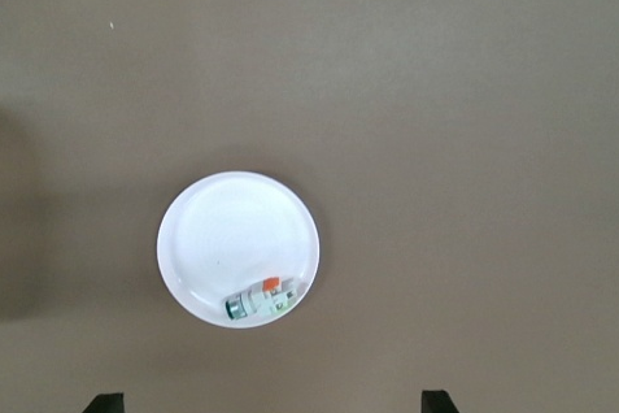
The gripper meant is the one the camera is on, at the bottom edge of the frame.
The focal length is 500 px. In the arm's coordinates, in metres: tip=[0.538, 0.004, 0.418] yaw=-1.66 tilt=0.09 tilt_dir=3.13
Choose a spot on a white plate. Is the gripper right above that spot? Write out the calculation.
White plate: at (235, 230)
Spot straight below the gripper: (290, 195)
Error right in the image ≈ -0.065 m
Error up in the image ≈ -0.042 m
Image right, in the arm's axes = (cos(yaw), sin(yaw)) = (cos(-1.66), sin(-1.66)) = (-0.089, -0.996)
Image up, in the arm's axes = (-sin(yaw), cos(yaw)) = (0.996, -0.089)
Move = error right × image right + error up × image up = -0.065 × (-0.089, -0.996) + (-0.042) × (0.996, -0.089) = (-0.036, 0.068) m
Target = tip + move = (0.538, 0.004) + (-0.036, 0.068) = (0.502, 0.072) m
Distance to move = √((-0.036)² + 0.068²) = 0.077 m
Lined up (within 0.02 m)? 0.077 ≥ 0.02, so no
